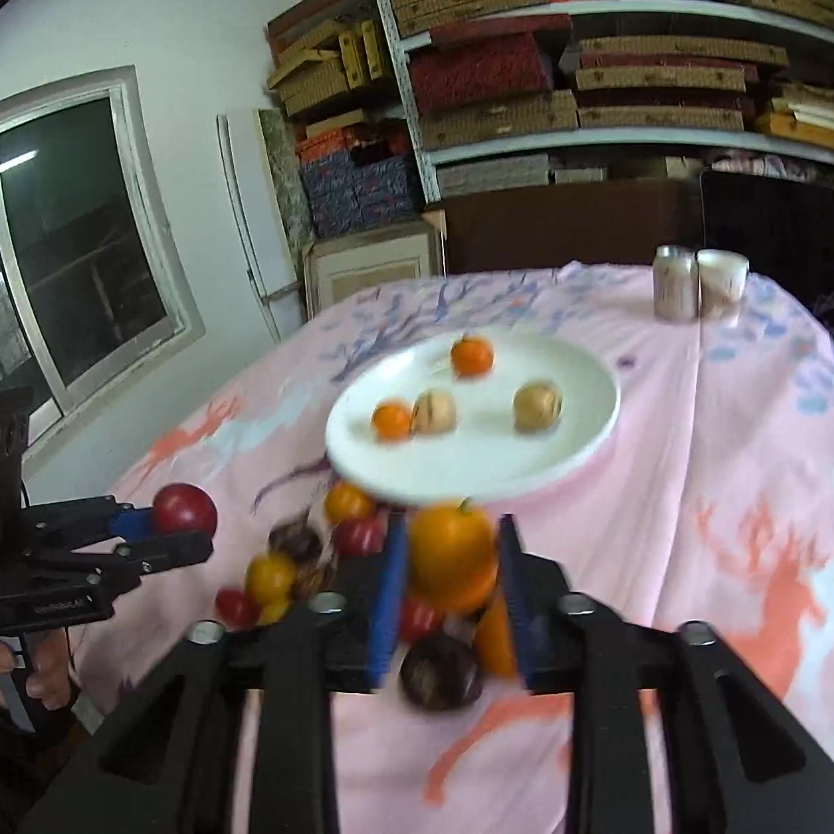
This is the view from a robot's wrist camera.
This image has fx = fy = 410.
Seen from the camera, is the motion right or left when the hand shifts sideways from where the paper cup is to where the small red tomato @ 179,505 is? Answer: left
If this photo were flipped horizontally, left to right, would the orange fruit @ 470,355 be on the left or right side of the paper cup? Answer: right
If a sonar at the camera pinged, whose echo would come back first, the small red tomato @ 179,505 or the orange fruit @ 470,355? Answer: the small red tomato
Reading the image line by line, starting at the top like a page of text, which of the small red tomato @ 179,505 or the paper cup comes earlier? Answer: the paper cup
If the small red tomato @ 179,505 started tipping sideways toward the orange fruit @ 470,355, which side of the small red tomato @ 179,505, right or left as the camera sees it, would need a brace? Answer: right
